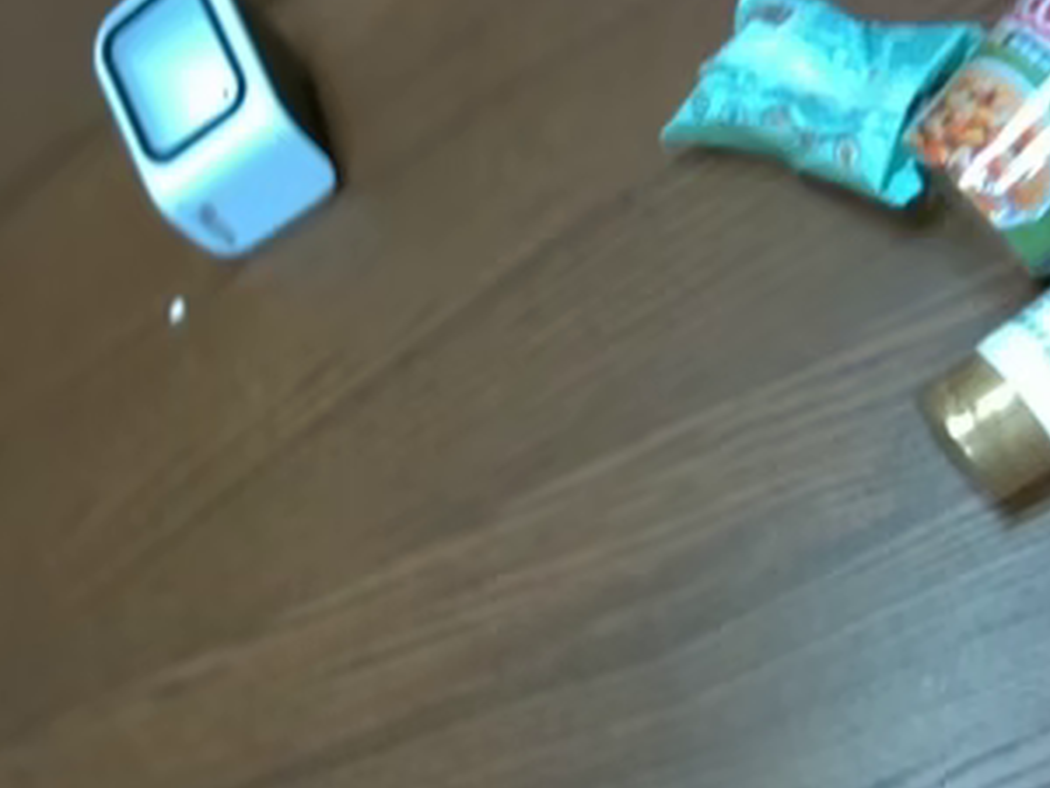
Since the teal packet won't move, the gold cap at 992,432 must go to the left in the image to meet it.
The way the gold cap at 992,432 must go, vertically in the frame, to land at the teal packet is up.
